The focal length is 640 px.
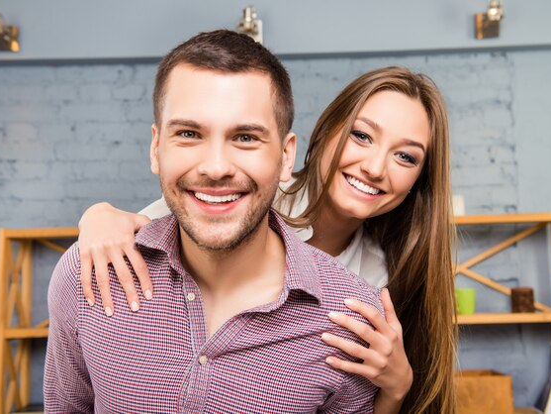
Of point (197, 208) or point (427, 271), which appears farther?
point (427, 271)

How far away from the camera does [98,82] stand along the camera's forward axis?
10.1ft

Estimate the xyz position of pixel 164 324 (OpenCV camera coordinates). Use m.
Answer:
(-0.20, 0.22, 1.18)

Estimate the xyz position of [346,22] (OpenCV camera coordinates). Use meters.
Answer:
(0.34, -0.88, 3.01)

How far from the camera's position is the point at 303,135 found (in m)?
3.00

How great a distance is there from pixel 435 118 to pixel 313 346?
829mm

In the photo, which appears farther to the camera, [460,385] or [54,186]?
[54,186]

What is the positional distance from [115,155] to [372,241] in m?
1.58

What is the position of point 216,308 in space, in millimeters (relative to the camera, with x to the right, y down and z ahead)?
(-115, 196, 1232)

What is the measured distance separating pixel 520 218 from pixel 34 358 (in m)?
2.28

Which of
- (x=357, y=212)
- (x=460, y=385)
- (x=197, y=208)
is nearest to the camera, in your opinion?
(x=197, y=208)

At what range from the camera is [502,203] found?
2.97m

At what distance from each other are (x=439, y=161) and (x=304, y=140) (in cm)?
132

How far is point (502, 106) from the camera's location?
9.88 feet

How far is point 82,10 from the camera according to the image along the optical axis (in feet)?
10.1

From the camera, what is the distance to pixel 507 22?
2.97m

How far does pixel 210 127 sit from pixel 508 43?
230cm

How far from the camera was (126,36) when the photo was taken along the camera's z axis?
303cm

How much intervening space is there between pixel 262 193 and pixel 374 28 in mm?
2082

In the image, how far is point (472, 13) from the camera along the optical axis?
2960 mm

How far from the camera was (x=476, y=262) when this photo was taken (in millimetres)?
2943

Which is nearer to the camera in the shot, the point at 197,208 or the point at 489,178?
the point at 197,208

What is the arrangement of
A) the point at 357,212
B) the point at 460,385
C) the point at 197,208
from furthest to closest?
the point at 460,385 → the point at 357,212 → the point at 197,208
